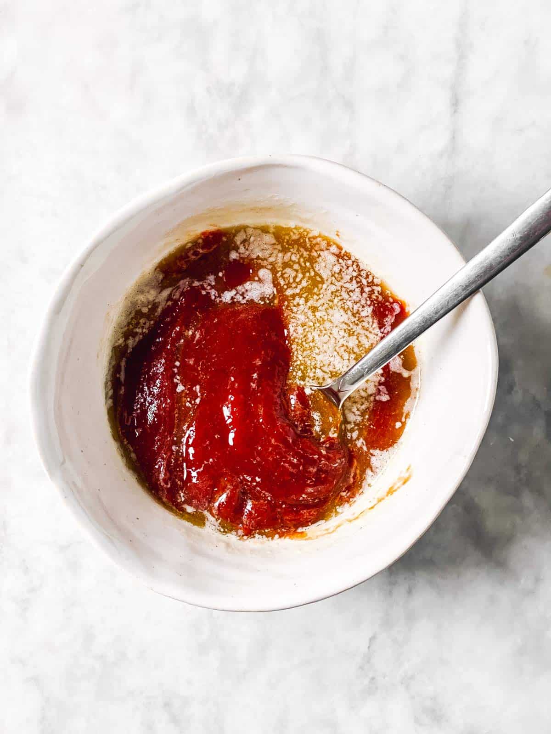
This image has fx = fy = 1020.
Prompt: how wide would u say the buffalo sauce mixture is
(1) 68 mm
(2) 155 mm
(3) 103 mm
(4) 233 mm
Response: 3

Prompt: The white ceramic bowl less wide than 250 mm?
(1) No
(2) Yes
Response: 2

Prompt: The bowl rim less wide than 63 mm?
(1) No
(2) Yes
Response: 1

